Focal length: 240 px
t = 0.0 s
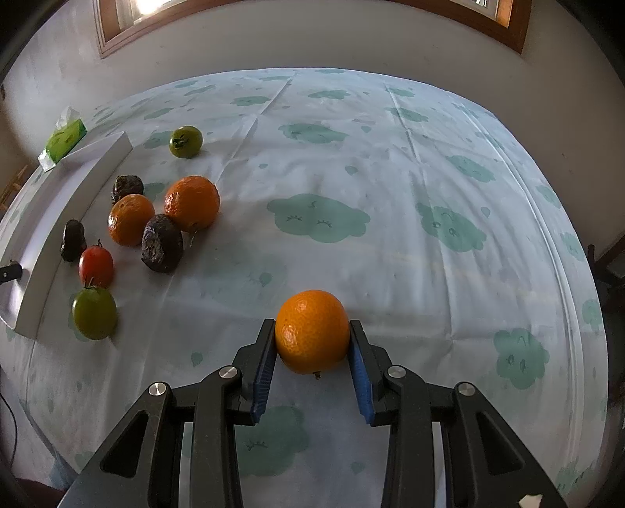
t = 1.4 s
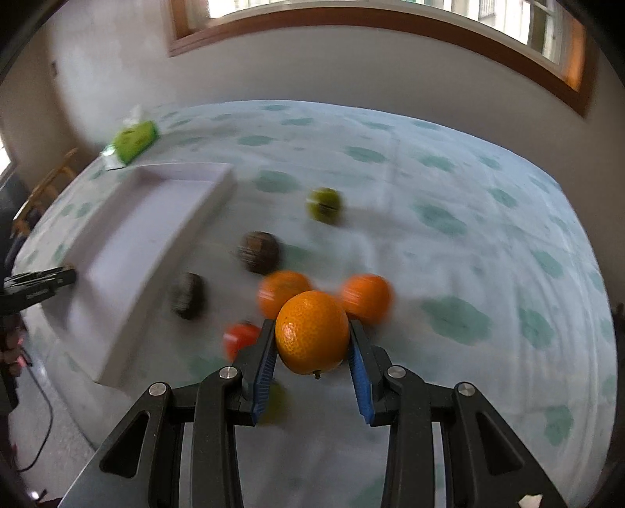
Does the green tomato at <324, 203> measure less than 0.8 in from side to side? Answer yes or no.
No
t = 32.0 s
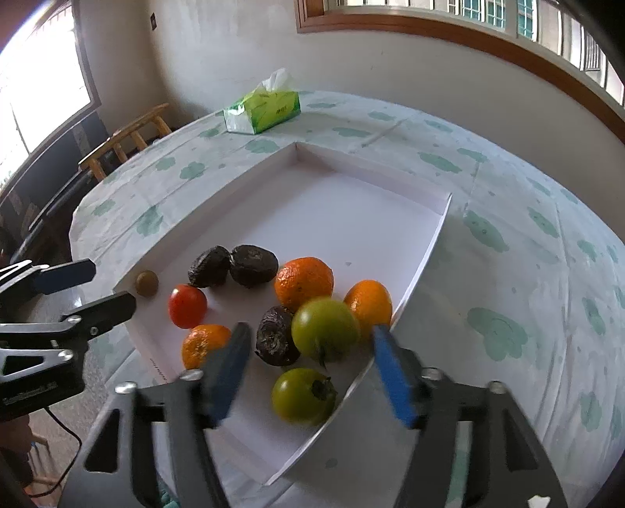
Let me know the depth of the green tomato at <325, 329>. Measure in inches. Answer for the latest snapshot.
About 4.6 in from the camera.
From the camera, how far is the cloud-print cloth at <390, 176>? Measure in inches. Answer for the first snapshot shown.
Roughly 7.7 in.
